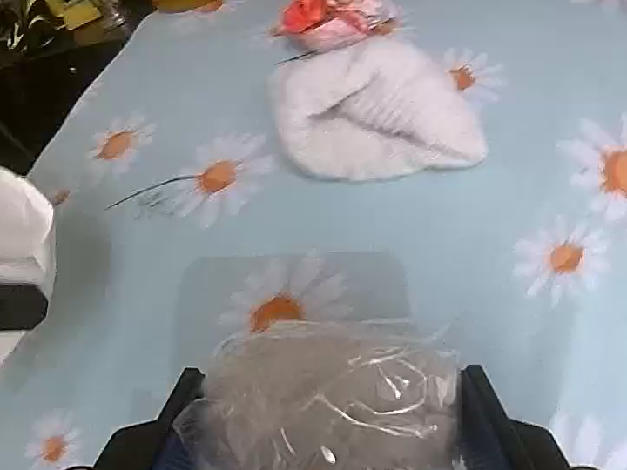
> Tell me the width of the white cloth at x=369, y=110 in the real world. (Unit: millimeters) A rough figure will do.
81
